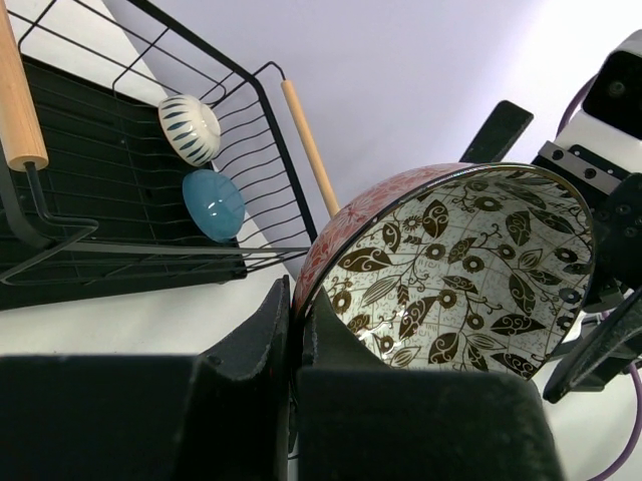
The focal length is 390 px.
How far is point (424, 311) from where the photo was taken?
17.9 cm

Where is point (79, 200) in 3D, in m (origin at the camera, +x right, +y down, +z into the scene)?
(-0.279, -0.049, 0.453)

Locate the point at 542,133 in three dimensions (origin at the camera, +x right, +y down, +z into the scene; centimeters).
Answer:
(39.4, -19.4, 68.9)

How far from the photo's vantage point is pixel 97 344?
17.26 inches

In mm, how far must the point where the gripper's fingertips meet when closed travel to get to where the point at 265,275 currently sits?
654

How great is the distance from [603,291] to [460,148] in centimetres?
56.0

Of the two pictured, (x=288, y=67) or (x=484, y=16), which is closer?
(x=484, y=16)

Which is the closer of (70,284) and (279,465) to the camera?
(279,465)

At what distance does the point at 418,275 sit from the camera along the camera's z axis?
175mm

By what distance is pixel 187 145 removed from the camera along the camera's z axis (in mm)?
574

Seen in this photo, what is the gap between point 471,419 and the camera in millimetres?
30

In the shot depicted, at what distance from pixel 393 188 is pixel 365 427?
0.319ft

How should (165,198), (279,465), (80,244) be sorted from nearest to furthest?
(279,465)
(80,244)
(165,198)

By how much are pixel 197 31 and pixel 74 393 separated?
82.4 cm

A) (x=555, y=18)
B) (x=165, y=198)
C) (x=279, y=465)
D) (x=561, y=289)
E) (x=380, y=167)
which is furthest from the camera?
(x=380, y=167)

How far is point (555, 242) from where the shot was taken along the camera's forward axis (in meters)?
0.149

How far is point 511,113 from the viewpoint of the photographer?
8.88 inches

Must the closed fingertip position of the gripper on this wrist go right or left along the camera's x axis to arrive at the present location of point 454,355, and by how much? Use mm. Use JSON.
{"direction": "right", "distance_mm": 68}

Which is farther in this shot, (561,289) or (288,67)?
(288,67)

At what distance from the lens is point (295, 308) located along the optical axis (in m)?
0.116

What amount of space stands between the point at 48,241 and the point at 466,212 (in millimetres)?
242

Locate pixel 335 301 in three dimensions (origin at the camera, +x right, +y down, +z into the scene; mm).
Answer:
(6, 23, 159)

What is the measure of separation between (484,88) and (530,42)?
9.3cm

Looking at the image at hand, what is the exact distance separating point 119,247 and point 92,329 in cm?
20.5

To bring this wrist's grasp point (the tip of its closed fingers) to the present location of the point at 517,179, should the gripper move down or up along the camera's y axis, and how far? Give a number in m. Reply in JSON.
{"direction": "up", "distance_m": 0.039}

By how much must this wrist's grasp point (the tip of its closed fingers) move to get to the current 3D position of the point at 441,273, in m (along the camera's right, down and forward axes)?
(0.060, -0.004, 0.025)

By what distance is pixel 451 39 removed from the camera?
2.140 feet
